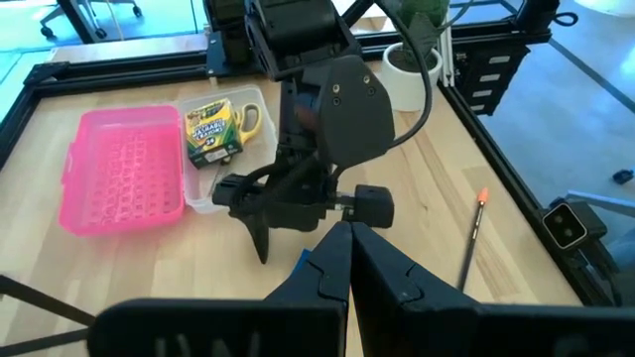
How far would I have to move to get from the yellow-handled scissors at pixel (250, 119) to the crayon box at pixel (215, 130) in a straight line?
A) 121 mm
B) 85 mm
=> B) 85 mm
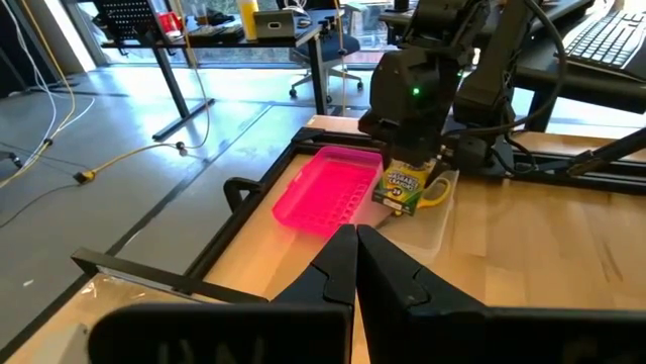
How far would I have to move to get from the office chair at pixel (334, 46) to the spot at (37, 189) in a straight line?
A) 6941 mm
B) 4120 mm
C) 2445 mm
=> C) 2445 mm
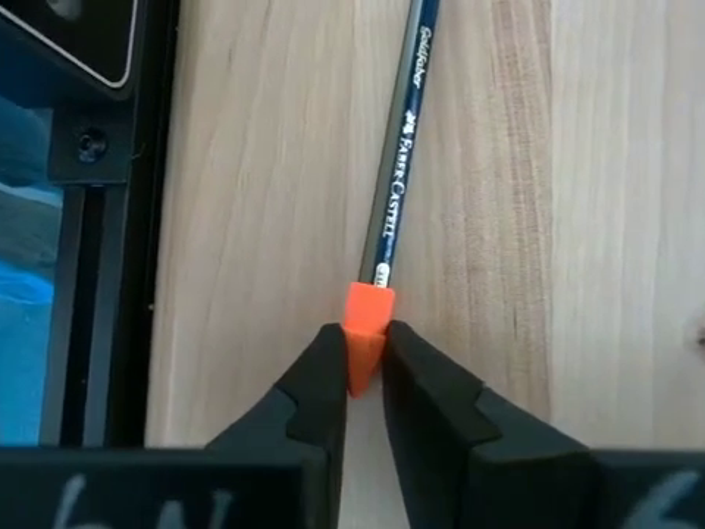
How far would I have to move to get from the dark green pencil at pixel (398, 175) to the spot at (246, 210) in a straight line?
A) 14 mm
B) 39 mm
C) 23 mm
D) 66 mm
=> B) 39 mm
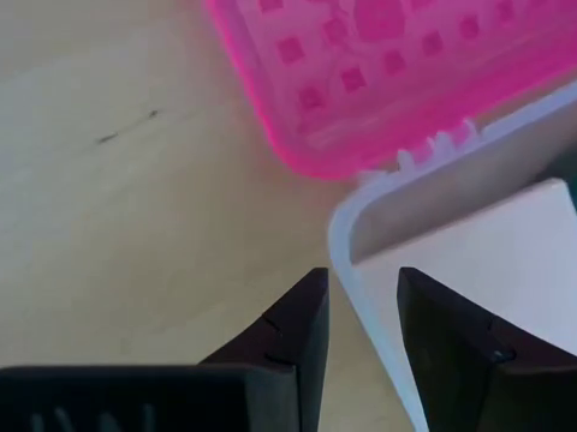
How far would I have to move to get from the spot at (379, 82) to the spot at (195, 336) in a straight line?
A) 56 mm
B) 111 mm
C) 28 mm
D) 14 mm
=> B) 111 mm
